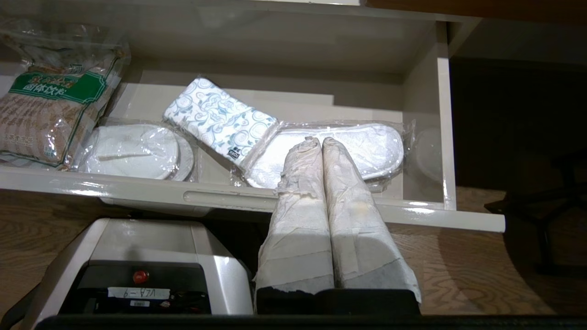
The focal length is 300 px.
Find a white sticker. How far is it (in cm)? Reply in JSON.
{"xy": [119, 292], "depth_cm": 60.4}
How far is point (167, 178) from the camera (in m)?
0.467
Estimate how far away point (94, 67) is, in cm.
52.9
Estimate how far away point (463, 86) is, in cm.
100.5
